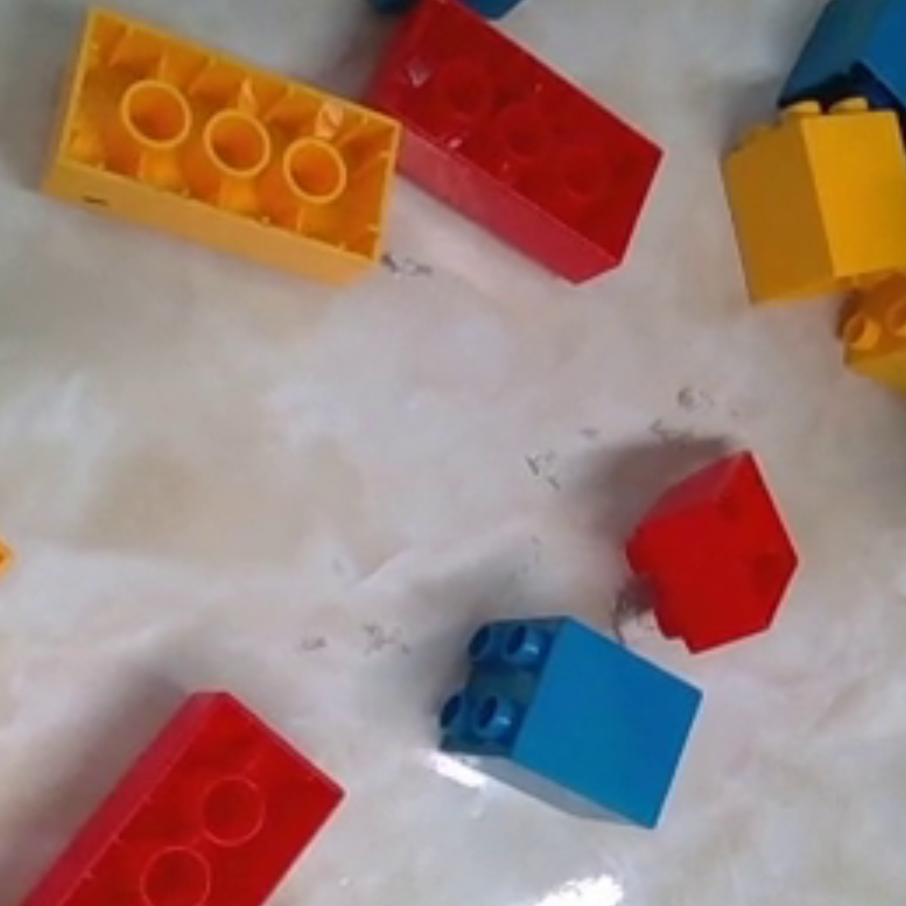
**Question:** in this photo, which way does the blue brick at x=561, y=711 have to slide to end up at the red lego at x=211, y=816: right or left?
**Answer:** left

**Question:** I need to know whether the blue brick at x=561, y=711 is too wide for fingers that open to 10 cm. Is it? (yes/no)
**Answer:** no

